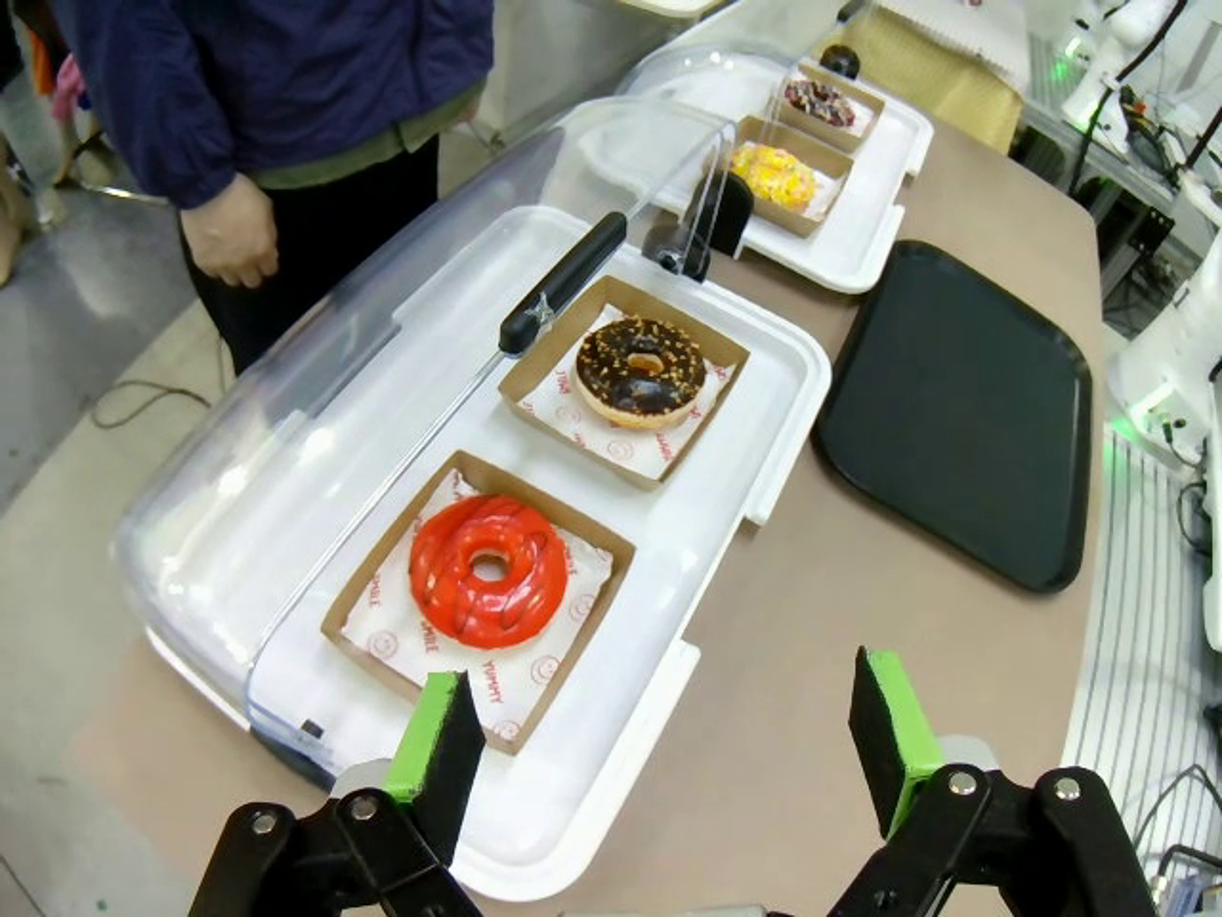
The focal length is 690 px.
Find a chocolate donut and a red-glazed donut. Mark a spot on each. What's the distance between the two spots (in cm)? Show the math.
Chocolate donut: pixel (638, 363), depth ≈ 48.7 cm
Red-glazed donut: pixel (482, 612), depth ≈ 36.8 cm
Offset across the image ≈ 17.7 cm
Depth offset = 48.7 − 36.8 = 11.9 cm
Straight-line distance = √(offset across the image² + depth offset²) = √(17.7² + 11.9²) = 21.3 cm
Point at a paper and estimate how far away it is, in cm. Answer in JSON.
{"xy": [638, 449], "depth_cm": 47.8}
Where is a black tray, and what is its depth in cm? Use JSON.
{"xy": [957, 411], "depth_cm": 55.5}
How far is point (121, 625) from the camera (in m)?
1.240
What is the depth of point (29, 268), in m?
1.651
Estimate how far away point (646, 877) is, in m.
0.344
